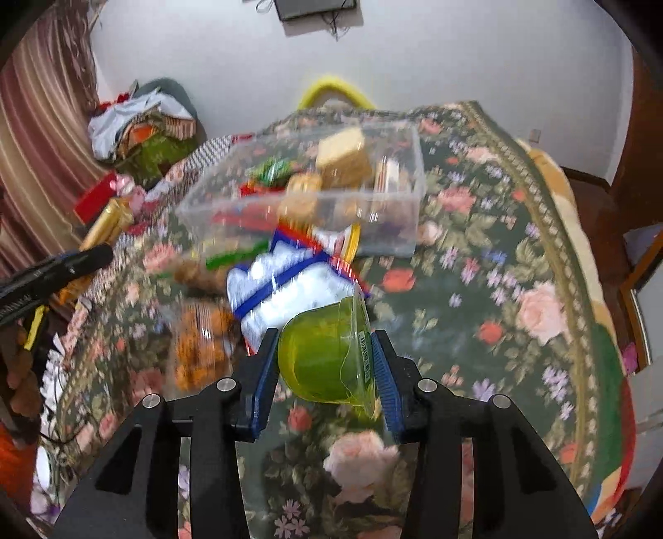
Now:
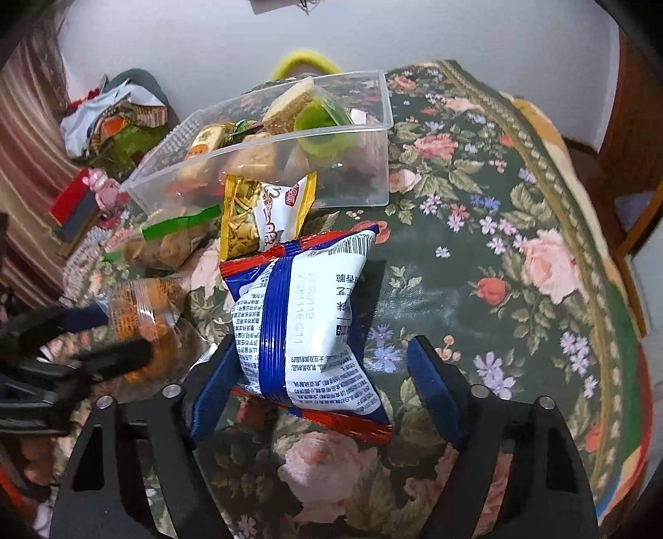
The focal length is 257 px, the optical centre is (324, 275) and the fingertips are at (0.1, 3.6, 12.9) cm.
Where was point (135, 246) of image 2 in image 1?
[188, 270]
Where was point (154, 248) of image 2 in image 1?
[210, 276]
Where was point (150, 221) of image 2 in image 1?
[207, 251]
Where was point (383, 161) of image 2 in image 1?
[414, 219]
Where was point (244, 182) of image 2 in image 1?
[296, 226]
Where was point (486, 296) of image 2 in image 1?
[485, 338]
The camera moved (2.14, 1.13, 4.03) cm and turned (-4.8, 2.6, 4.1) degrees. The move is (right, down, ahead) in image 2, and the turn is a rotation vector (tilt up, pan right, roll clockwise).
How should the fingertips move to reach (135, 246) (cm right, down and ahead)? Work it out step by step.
Match in image 1: (188, 270)
Lens distortion: too large to triangulate
Estimated depth: about 17.6 cm
Right of the camera: about -16.2 cm
Down from the camera: about -2.4 cm
From the fingertips = (right, down, depth) - fingertips = (-16.2, -2.4, 17.6) - (0.1, 3.6, 12.9) = (-16.3, -6.0, 4.7) cm
If I closed now, would that point be between the fingertips? no
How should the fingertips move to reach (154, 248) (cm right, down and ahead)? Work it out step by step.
Match in image 1: (210, 276)
Lens distortion: too large to triangulate
Estimated depth: about 17.0 cm
Right of the camera: about -13.4 cm
Down from the camera: about -2.1 cm
From the fingertips = (right, down, depth) - fingertips = (-13.4, -2.1, 17.0) - (0.1, 3.6, 12.9) = (-13.5, -5.7, 4.1) cm
If I closed now, would that point be between the fingertips? no
